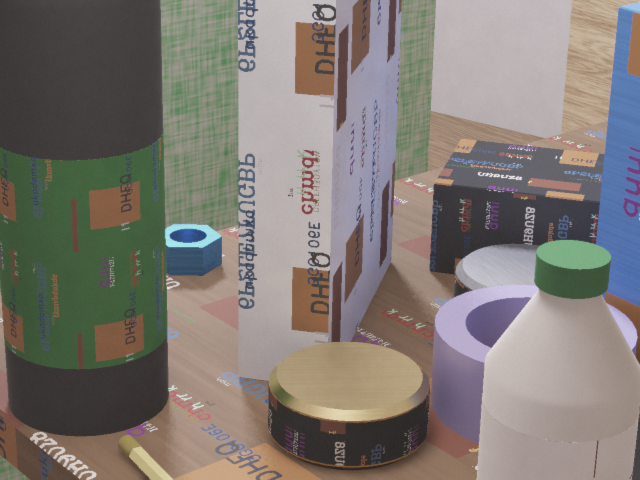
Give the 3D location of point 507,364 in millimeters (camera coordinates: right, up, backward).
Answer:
(77, -51, -632)

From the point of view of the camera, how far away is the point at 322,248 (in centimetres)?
84.0

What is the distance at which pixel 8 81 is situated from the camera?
75.4 cm

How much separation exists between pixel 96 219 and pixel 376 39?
22.1 centimetres

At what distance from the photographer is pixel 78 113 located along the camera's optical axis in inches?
29.56

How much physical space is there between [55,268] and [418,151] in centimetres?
87.5

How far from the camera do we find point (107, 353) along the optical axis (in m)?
0.804

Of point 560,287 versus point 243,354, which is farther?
point 243,354

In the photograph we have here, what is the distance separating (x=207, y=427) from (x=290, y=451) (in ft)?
0.184

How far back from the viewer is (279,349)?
0.870 meters

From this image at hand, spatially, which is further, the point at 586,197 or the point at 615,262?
the point at 586,197

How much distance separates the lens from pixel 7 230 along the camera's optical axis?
790mm

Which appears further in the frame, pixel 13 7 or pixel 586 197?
pixel 586 197

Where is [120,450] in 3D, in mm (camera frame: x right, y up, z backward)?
(-104, -110, -807)

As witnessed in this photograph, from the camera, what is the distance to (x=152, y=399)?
2.739ft

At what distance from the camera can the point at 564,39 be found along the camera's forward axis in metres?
3.928

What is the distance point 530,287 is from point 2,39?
1.093ft
